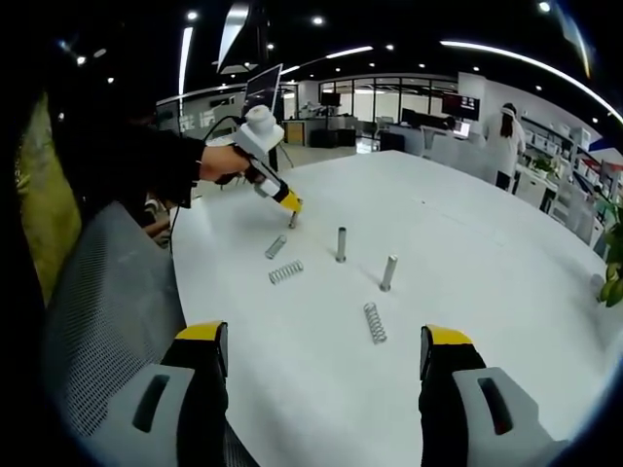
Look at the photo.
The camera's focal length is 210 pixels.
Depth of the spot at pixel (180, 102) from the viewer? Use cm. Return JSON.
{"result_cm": 410.5}
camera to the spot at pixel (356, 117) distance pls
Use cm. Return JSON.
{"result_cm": 521.0}
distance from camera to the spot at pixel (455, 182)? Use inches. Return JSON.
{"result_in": 27.2}
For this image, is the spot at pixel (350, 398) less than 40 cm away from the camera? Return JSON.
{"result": true}
